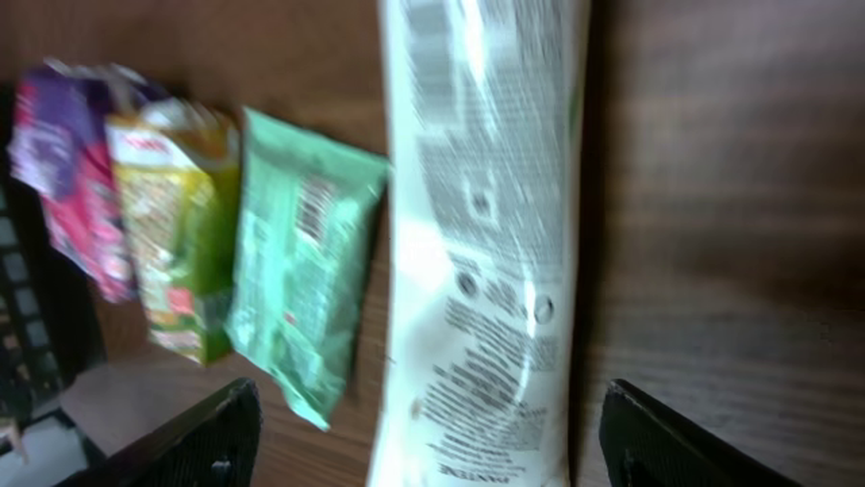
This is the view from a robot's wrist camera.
- to get to the barcode at (316, 196), which way does the gripper go and how far on each axis
[A] right 4 centimeters, up 2 centimeters, forward 9 centimeters
[B] left 4 centimeters, up 2 centimeters, forward 9 centimeters
- B
